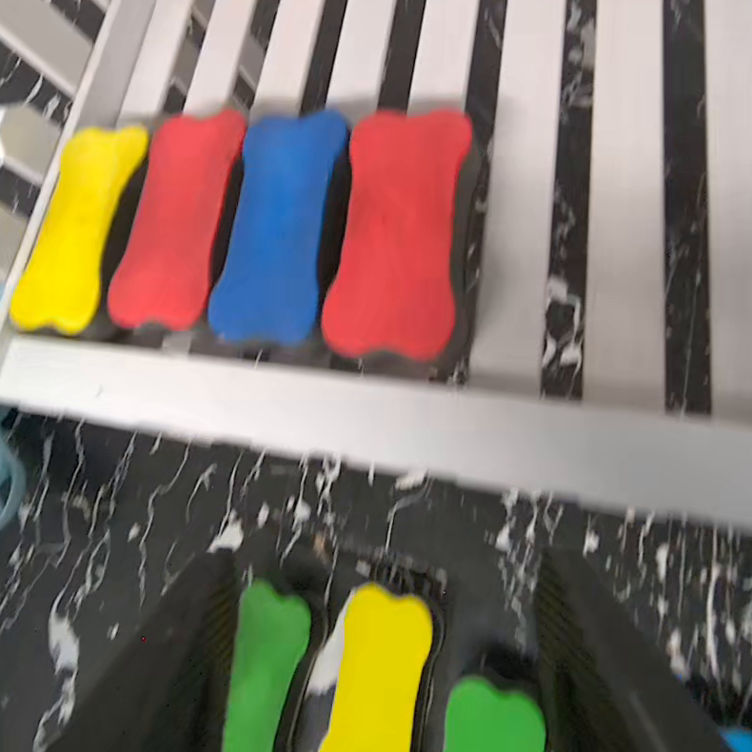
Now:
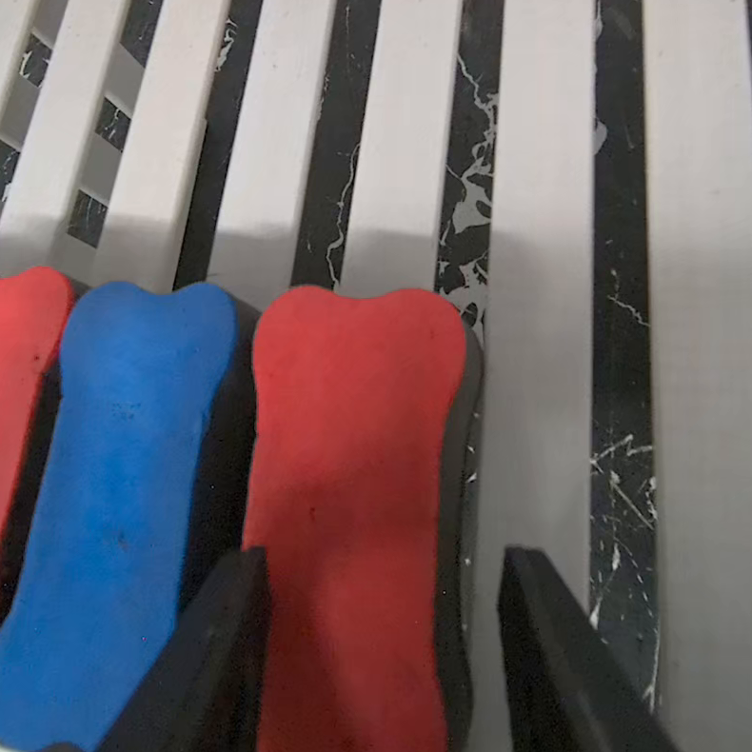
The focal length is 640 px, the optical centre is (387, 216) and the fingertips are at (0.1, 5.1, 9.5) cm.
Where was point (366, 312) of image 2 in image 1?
[416, 122]
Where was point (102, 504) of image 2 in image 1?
[271, 220]
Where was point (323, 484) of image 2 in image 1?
[389, 206]
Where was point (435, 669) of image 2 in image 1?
[450, 289]
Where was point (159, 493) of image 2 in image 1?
[303, 212]
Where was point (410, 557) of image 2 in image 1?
[437, 238]
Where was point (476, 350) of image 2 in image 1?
[482, 155]
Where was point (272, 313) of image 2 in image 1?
[362, 126]
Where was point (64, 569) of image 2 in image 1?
[252, 252]
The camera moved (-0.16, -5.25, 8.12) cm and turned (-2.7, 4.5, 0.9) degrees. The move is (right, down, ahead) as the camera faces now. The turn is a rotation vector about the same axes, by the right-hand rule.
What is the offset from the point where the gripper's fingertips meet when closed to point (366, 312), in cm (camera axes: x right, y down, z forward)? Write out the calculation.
Same point in image 1: (416, 122)
Lens distortion: small, but non-square pixels can throw off triangulation
Estimated depth: about 10.9 cm
Right of the camera = (x - centre x) * depth / focal length = (366 - 387) * 10.9 / 640 = -0.4 cm
Down from the camera = (y - centre y) * depth / focal length = (312 - 216) * 10.9 / 640 = 1.6 cm
From the fingertips = (right, down, depth) - fingertips = (-0.4, 1.6, 10.9) - (0.1, 5.1, 9.5) = (-0.5, -3.5, 1.4) cm
Would the fingertips close on that exact spot? no
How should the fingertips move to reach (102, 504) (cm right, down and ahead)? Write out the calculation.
Same point in image 1: (271, 220)
Lens distortion: small
Without the rotation = (271, 220) rotated by (2.7, -4.5, -0.9) degrees = (218, 192)
Disparity in y = 192 - 504 = -312 px
Pixels from centre = 192 - 216 = -24 px
Depth = (focal length * move down - pixels from centre * move ahead) / disparity = (640 * (-5.25) - (-24) * 8.12) / (-312) = (-3360 - (-194.88)) / (-312) = -3165.12 / (-312) = 10.1 cm
Right of the camera: about -4.5 cm
Down from the camera: about 4.2 cm
From the fingertips = (right, down, depth) - fingertips = (-4.5, 4.2, 10.1) - (0.1, 5.1, 9.5) = (-4.6, -0.9, 0.6) cm
Would the fingertips close on that exact spot? maybe
